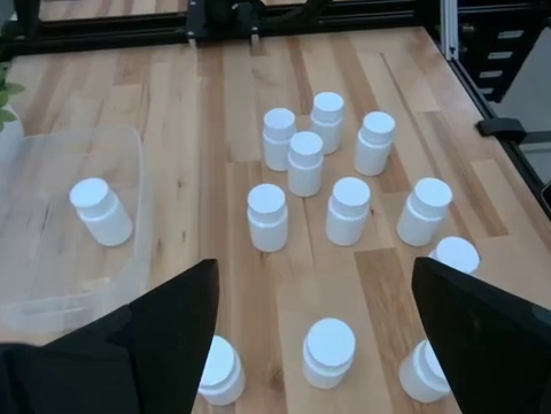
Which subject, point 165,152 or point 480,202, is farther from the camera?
point 165,152

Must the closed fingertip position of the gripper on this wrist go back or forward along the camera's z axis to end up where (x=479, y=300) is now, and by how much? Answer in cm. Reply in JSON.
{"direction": "back", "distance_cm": 3.5}

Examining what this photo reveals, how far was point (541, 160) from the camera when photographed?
5.128 ft

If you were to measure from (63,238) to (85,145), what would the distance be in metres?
0.149

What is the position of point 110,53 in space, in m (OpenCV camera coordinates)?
(-0.280, -0.261, 0.639)

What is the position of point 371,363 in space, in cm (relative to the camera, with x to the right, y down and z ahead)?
(8.6, 14.0, 32.7)

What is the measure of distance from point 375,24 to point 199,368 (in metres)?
0.707

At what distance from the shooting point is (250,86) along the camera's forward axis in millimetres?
573

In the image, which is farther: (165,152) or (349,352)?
(165,152)

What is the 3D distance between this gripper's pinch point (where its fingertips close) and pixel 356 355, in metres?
0.257

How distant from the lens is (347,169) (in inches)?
18.33

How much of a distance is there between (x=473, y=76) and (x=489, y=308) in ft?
2.723

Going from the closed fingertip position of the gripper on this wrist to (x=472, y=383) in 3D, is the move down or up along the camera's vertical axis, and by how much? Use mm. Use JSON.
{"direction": "down", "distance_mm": 17}

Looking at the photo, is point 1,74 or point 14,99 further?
point 14,99

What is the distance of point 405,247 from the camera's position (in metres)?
0.396

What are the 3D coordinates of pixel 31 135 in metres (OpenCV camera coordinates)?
(-0.338, -0.099, 0.521)

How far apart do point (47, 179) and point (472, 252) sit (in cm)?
48.5

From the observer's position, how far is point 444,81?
1.871 ft

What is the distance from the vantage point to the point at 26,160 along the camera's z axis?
0.491m

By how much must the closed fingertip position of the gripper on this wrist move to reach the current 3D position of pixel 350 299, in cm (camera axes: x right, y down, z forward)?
(6.1, 7.1, 25.4)

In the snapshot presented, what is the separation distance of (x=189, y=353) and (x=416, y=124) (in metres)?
0.503

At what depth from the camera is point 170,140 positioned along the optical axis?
1.660 feet

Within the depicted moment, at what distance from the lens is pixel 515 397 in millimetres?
64

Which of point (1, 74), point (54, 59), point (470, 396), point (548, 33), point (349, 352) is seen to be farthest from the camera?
point (548, 33)

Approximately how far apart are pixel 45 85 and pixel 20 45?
4.66 inches

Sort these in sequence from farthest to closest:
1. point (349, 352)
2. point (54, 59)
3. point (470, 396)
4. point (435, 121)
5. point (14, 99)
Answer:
point (54, 59) > point (14, 99) > point (435, 121) > point (349, 352) > point (470, 396)

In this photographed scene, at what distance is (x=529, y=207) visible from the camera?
42.2 centimetres
